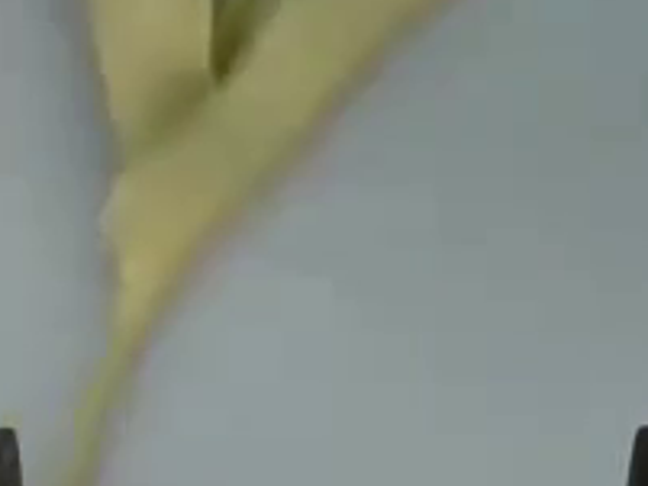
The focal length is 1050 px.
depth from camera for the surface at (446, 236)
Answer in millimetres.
Approximately 160 millimetres

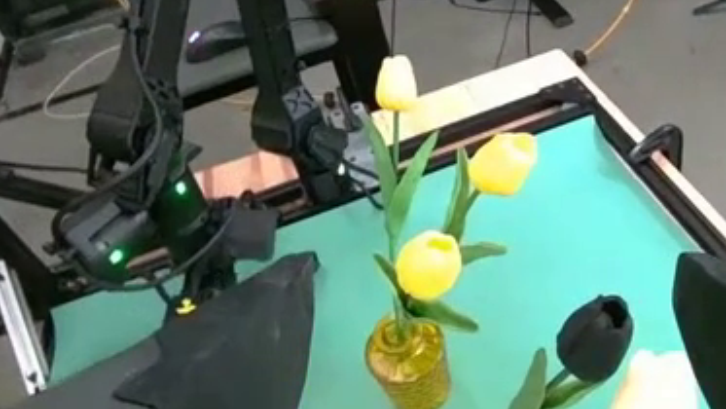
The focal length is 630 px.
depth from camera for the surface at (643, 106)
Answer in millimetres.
Approximately 2026 millimetres

